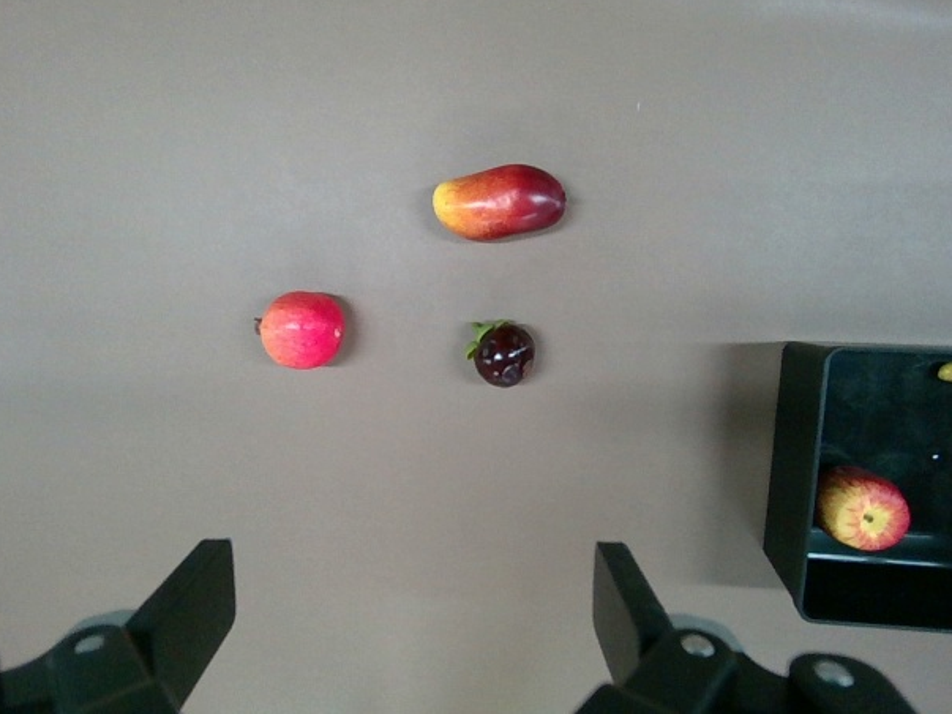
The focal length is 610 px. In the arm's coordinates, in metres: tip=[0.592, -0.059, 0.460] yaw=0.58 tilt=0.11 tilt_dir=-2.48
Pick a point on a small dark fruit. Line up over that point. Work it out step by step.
Small dark fruit: pixel (501, 349)
Going straight down, the gripper lands at: (488, 364)
Offset right in the image ~ 0.012 m
Offset up in the image ~ 0.014 m
Image right, in the arm's axes = (cos(yaw), sin(yaw)) = (cos(0.58), sin(0.58)) = (0.836, 0.548)
Image up, in the arm's axes = (-sin(yaw), cos(yaw)) = (-0.548, 0.836)
Move = offset right * image right + offset up * image up = 0.012 * (0.836, 0.548) + 0.014 * (-0.548, 0.836) = (0.002, 0.018) m
Target = tip + move = (0.592, -0.059) + (0.002, 0.018) = (0.594, -0.041) m
Distance to move = sqrt(0.002**2 + 0.018**2) = 0.018 m
Lined up before the move (within 0.02 m)? 0.018 < 0.02, so yes
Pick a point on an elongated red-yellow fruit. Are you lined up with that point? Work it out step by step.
Elongated red-yellow fruit: pixel (515, 199)
Going straight down, the gripper lands at: (488, 364)
Offset right in the image ~ 0.027 m
Offset up in the image ~ 0.150 m
Image right, in the arm's axes = (cos(yaw), sin(yaw)) = (cos(0.58), sin(0.58)) = (0.836, 0.548)
Image up, in the arm's axes = (-sin(yaw), cos(yaw)) = (-0.548, 0.836)
Move = offset right * image right + offset up * image up = 0.027 * (0.836, 0.548) + 0.150 * (-0.548, 0.836) = (-0.060, 0.140) m
Target = tip + move = (0.592, -0.059) + (-0.060, 0.140) = (0.532, 0.081) m
Distance to move = sqrt((-0.060)**2 + 0.140**2) = 0.152 m
Lined up (within 0.02 m)? 0.152 >= 0.02, so no
